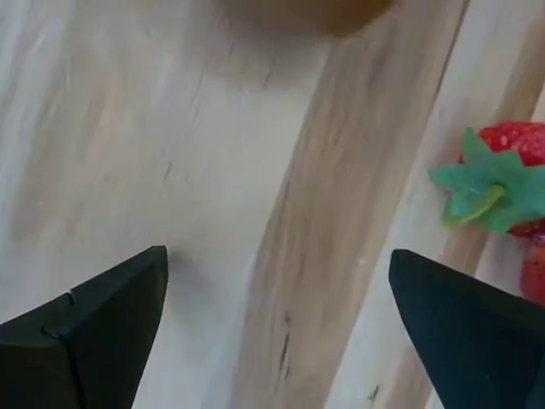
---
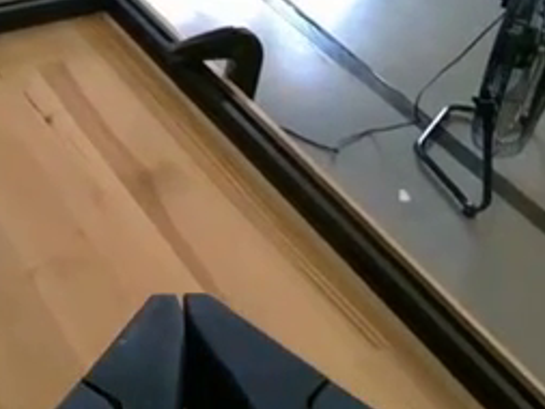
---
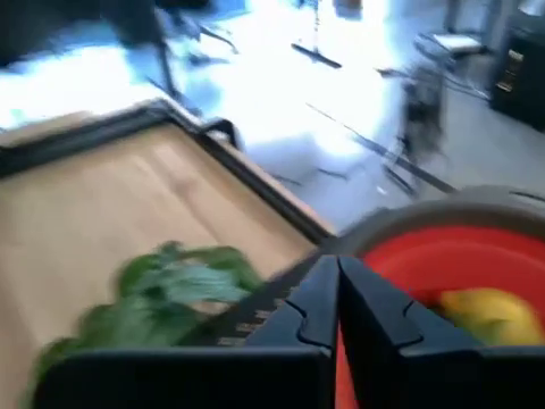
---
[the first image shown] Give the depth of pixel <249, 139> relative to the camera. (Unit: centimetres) 11.3 cm
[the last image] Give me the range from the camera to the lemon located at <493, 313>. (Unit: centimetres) 20.6 cm
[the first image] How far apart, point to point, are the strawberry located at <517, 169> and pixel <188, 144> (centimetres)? 9.8 cm
